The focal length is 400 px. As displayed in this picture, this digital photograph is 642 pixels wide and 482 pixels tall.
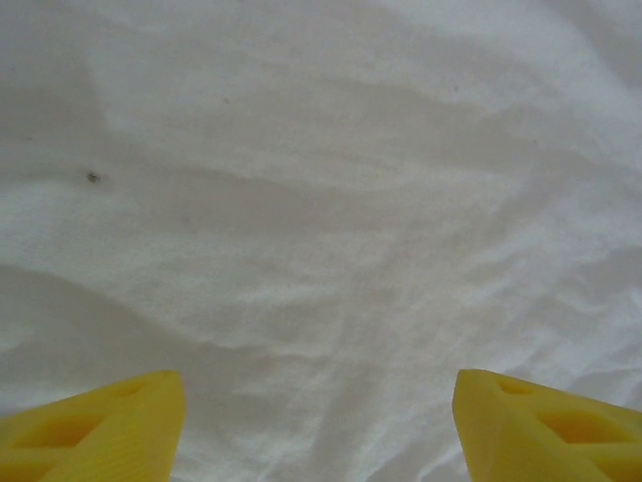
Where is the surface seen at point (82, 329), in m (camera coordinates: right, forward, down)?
(-0.064, 0.107, 0.024)

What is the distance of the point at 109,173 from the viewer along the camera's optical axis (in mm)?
105

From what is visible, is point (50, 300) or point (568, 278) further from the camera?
point (568, 278)

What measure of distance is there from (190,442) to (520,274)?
150 millimetres

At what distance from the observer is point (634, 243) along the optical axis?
0.211 meters

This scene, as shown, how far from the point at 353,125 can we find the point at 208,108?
0.048 m

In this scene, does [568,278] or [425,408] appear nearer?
[425,408]

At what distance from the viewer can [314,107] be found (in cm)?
12.6

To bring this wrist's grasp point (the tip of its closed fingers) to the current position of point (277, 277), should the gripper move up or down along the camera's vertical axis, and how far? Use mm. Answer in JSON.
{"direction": "up", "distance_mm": 24}

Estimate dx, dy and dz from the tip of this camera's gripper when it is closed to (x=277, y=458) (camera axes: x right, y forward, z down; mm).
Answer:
(-14, 44, 40)

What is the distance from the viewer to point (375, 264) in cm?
14.4

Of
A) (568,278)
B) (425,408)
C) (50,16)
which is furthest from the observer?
(568,278)

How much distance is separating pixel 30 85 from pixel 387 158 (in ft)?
0.347

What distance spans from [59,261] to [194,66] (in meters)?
0.064

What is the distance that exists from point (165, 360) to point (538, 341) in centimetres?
16.8

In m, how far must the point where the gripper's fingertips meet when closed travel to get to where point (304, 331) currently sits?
0.043

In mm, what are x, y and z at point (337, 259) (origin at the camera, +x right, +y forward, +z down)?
(8, 137, 6)

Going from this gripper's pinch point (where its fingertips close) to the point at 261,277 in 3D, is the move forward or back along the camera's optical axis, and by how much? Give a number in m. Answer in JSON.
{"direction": "forward", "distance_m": 0.033}

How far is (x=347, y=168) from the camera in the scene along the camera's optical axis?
0.439 ft

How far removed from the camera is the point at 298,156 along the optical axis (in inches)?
4.97

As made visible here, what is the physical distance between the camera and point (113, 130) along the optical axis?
104 mm

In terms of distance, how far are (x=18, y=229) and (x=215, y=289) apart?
0.172 ft

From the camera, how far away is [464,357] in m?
0.169

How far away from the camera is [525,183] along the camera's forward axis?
17.1cm

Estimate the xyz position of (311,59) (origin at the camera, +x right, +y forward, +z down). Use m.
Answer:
(-0.001, 0.124, -0.058)

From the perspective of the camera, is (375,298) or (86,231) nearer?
(86,231)

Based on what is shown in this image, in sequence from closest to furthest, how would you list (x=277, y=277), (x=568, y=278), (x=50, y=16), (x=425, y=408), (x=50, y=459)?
(x=50, y=459) < (x=50, y=16) < (x=277, y=277) < (x=425, y=408) < (x=568, y=278)
